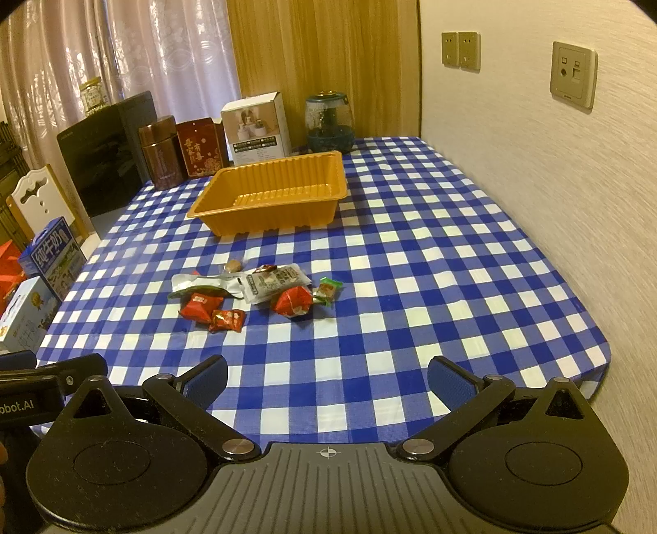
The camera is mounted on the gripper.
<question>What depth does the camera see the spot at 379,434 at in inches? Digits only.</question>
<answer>10.1</answer>
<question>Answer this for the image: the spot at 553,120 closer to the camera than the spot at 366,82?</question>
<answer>yes</answer>
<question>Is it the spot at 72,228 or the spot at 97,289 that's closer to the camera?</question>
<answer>spot at 97,289</answer>
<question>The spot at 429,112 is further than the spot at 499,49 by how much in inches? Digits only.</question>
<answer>14.7</answer>
